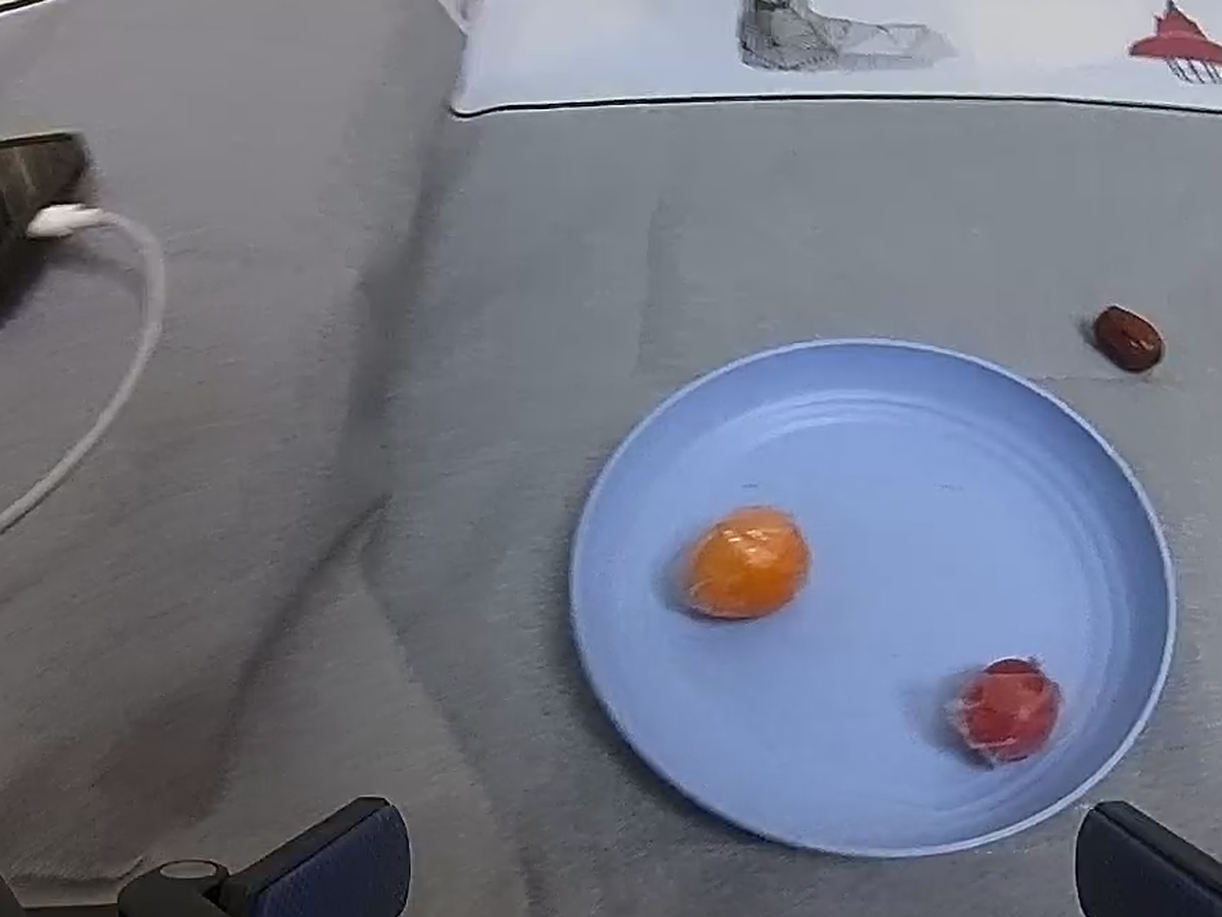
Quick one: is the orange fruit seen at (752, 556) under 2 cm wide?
no

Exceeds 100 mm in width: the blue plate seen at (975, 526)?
yes

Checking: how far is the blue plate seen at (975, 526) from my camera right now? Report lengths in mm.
357 mm

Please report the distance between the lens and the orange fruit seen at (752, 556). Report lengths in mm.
324 mm

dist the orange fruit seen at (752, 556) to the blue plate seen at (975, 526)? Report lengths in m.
0.086 m

